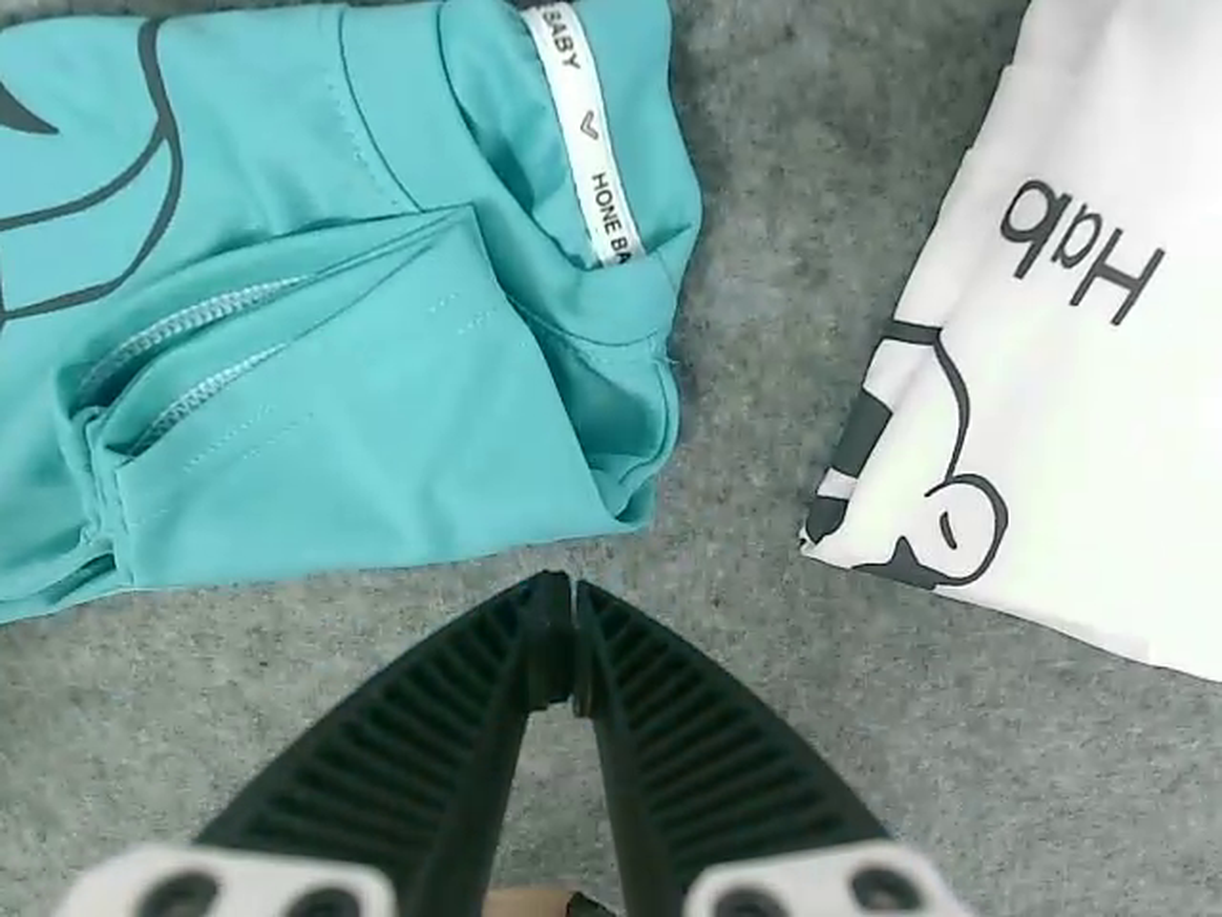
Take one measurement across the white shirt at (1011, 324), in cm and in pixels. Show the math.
True size ≈ 13.1 cm
Edge pixels: (1011, 63), (1011, 614)
Apparent size = 614 - 63 = 551 px
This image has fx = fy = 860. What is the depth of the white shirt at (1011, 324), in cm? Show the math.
Depth = focal length * true size / apparent size = 860 * 13.1 / 551 = 20.4 cm
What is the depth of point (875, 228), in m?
0.204
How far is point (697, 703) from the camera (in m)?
0.101
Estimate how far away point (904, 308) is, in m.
0.203
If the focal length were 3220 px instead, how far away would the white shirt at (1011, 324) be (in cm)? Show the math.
Depth = focal length * true size / apparent size = 3220 * 13.1 / 551 = 76.6 cm
